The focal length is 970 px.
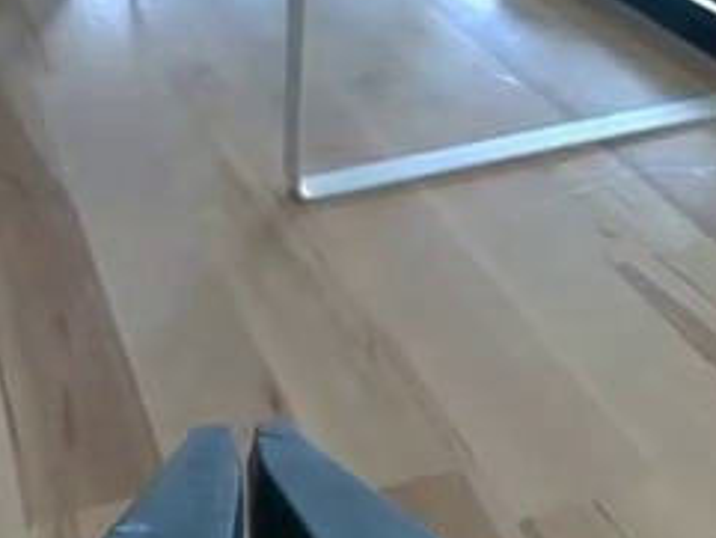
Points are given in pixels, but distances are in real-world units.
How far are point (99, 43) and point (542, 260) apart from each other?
27.4 centimetres

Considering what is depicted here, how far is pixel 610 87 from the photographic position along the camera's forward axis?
48.9cm

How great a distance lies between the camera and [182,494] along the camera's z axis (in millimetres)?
83

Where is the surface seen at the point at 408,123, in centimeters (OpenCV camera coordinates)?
(2.0, -6.6, 45.4)

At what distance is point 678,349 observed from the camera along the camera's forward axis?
0.34 meters

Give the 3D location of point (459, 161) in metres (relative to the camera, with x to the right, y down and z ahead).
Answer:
(0.040, -0.045, 0.426)

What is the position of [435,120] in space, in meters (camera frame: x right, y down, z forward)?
(0.032, -0.067, 0.457)

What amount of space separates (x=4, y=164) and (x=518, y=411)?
9.61 inches

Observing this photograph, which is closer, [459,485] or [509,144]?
[459,485]

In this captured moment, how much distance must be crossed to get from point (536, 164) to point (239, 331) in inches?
6.36

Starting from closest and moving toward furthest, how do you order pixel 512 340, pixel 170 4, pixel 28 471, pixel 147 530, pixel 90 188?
pixel 147 530 < pixel 28 471 < pixel 512 340 < pixel 90 188 < pixel 170 4

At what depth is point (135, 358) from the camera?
32.0 cm

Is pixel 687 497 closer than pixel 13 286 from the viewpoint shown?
Yes

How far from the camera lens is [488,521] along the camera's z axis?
0.915 ft

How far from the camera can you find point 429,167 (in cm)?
42.0

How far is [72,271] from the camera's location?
354 millimetres

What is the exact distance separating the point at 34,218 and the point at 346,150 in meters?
0.14

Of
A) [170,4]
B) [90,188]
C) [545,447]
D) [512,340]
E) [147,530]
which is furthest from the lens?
[170,4]

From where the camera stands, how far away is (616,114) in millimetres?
467

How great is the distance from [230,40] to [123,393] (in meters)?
0.27

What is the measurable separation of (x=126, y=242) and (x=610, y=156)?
8.21 inches

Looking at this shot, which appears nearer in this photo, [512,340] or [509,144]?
[512,340]

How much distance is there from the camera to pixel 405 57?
0.51 m
